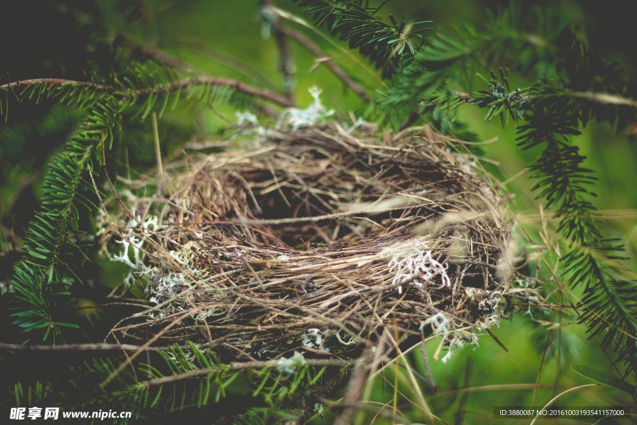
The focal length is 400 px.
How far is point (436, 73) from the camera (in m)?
0.085
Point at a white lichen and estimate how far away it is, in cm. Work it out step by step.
Location: (415, 265)
Opposite edges: (383, 251), (450, 281)
Apparent size = √((450 − 383)² + (281 − 251)²) = 73 px
Actual size ≈ 2.0 cm
Distance from the camera = focal length × actual size / apparent size = 400 × 2.0 / 73 = 11.0 cm
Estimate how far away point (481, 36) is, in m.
0.083
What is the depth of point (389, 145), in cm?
15.3
